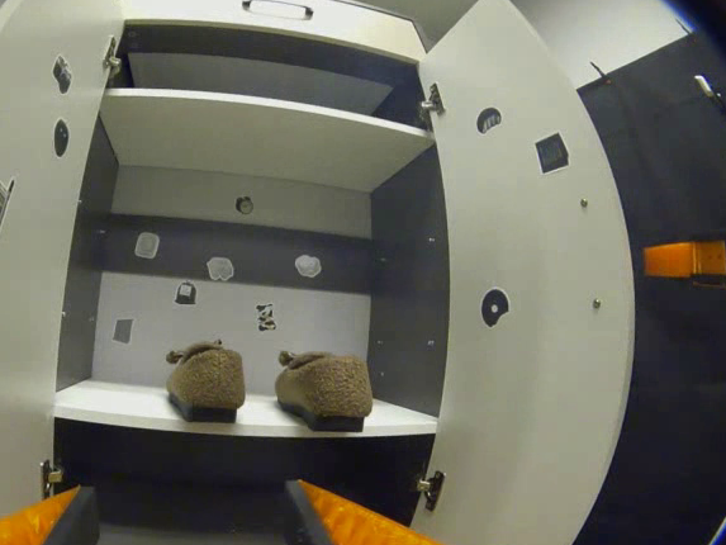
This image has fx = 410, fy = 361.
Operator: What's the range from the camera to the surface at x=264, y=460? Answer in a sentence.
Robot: The camera is separated from the surface at x=264, y=460 by 631 mm.
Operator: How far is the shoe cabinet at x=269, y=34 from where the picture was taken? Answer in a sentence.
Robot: The range from the camera to the shoe cabinet at x=269, y=34 is 548 mm.
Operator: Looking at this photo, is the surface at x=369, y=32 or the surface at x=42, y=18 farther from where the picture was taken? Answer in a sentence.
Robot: Of the pair the surface at x=369, y=32 and the surface at x=42, y=18, the one farther out is the surface at x=369, y=32.
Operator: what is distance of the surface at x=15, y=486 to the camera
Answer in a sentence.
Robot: The distance between the lens and the surface at x=15, y=486 is 212 mm.
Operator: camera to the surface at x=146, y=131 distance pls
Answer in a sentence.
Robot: Along the camera's viewing axis, the surface at x=146, y=131 is 543 mm out.
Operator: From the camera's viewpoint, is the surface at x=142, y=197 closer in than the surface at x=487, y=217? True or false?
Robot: false
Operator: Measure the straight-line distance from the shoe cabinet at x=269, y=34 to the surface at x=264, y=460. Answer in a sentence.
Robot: The real-world distance between the shoe cabinet at x=269, y=34 and the surface at x=264, y=460 is approximately 818 mm.
